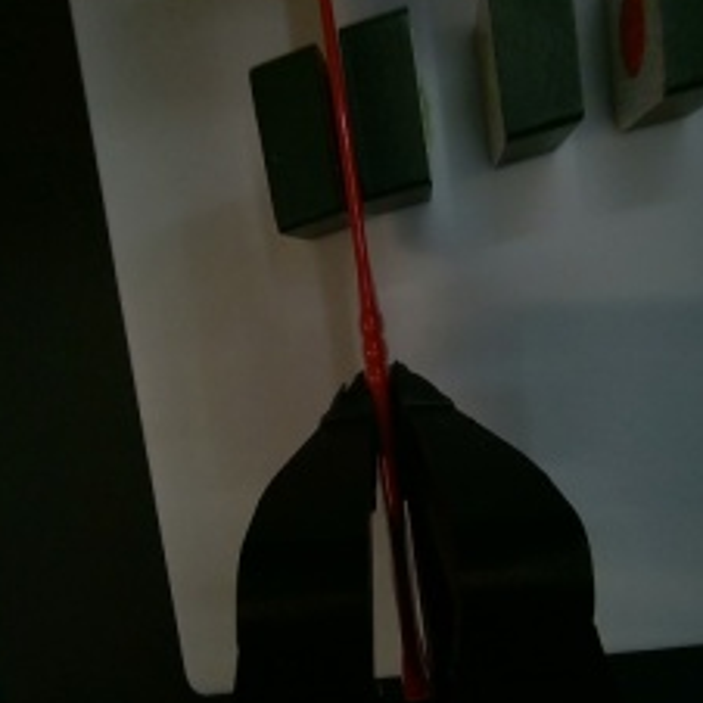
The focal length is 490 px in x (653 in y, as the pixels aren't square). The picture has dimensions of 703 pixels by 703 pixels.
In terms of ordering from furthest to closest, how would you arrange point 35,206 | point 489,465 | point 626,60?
point 35,206 > point 626,60 > point 489,465

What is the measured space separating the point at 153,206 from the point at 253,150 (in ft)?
0.14

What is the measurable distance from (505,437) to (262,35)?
0.14 m

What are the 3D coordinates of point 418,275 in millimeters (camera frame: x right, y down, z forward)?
(24, -21, 175)

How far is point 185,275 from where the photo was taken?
19.2 cm

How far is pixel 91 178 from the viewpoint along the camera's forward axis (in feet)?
0.65

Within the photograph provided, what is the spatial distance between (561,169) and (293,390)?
0.370 ft

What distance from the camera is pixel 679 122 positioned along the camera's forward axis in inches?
6.09

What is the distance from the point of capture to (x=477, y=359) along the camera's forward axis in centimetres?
17.4

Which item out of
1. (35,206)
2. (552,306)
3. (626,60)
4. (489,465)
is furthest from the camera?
(35,206)

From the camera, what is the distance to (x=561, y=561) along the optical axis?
0.07 m

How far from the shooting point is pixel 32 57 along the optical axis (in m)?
0.20

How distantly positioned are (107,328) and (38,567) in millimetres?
91

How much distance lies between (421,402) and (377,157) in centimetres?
5.5

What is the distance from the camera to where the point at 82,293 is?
20.3cm

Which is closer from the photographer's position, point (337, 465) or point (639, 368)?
point (337, 465)

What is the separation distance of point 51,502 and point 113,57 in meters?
0.14

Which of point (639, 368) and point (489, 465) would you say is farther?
point (639, 368)

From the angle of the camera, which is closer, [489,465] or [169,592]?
[489,465]

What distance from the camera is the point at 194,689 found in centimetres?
21.1

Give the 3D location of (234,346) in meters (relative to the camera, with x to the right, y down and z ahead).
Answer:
(-0.045, -0.001, 0.191)

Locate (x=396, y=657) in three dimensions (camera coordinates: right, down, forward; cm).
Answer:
(1.8, 9.1, 19.2)

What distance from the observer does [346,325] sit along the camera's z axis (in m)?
0.18
